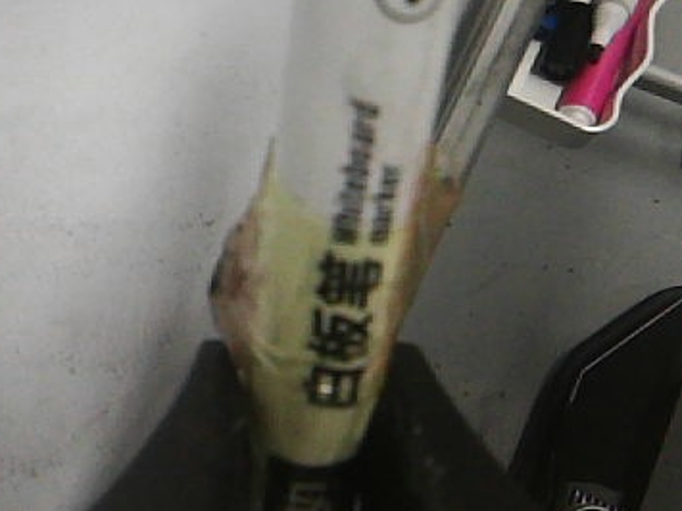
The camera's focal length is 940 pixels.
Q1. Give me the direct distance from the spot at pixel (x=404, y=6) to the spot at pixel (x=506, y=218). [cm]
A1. It comes to 105.4 cm.

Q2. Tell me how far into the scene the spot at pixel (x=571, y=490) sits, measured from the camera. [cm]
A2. About 93.3 cm from the camera.

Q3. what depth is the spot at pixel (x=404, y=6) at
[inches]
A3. Maybe 2.7 in.

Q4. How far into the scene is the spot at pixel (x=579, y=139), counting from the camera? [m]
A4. Its depth is about 0.392 m.

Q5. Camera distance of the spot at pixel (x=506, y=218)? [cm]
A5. It's 110.6 cm away.

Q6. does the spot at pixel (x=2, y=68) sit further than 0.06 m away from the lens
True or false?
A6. true

